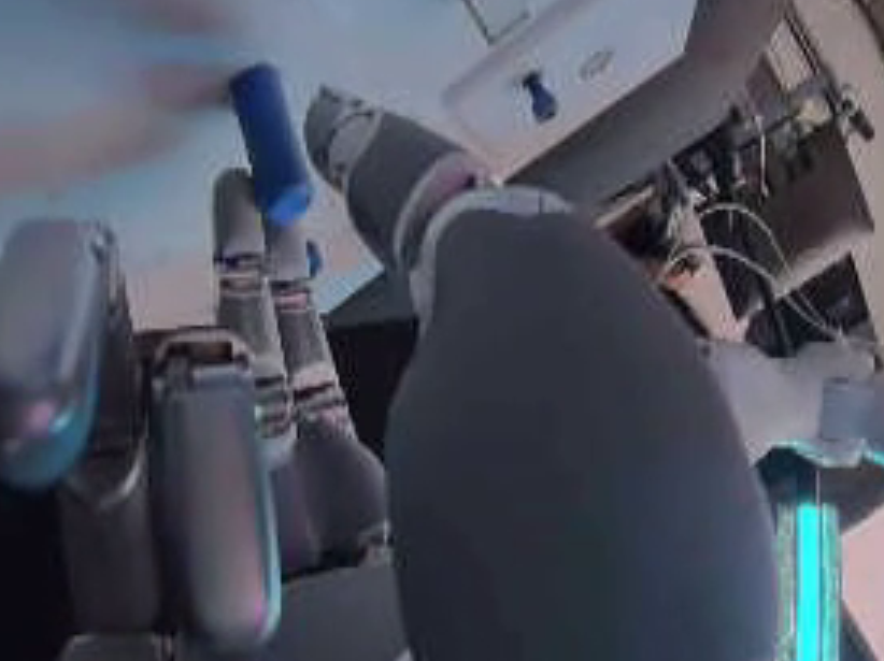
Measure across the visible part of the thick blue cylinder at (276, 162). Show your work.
Physical span ≈ 4.3 cm
Edges: (252, 66), (291, 219)
Apparent span = √((291 − 252)² + (219 − 66)²) = 158 px
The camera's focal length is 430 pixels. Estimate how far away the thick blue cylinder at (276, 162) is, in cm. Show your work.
Distance = focal length × physical span / apparent span = 430 × 4.3 / 158 = 11.7 cm
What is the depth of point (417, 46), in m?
0.162
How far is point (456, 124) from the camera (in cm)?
22.5
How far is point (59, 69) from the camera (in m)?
0.092
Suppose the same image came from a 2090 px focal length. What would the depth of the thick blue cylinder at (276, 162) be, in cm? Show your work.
Distance = focal length × physical span / apparent span = 2090 × 4.3 / 158 = 56.9 cm
